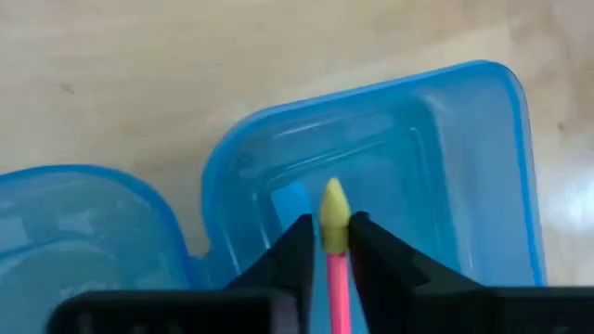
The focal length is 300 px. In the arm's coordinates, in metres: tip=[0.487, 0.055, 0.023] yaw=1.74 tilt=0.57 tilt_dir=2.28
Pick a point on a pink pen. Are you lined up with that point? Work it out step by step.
Pink pen: pixel (336, 279)
Spot straight below the gripper: (327, 222)
Error right in the picture: about -0.001 m
Error up in the picture: about -0.018 m
Picture right, in the arm's axes = (cos(yaw), sin(yaw)) = (cos(1.74), sin(1.74)) = (-0.168, 0.986)
Picture up, in the arm's axes = (-sin(yaw), cos(yaw)) = (-0.986, -0.168)
Move = error right * picture right + error up * picture up = -0.001 * (-0.168, 0.986) + (-0.018) * (-0.986, -0.168) = (0.018, 0.002) m
Goal = tip + move = (0.487, 0.055) + (0.018, 0.002) = (0.505, 0.057) m
Length of the move = sqrt(0.018^2 + 0.002^2) = 0.018 m
Lined up (within 0.02 m)? 0.018 < 0.02, so yes
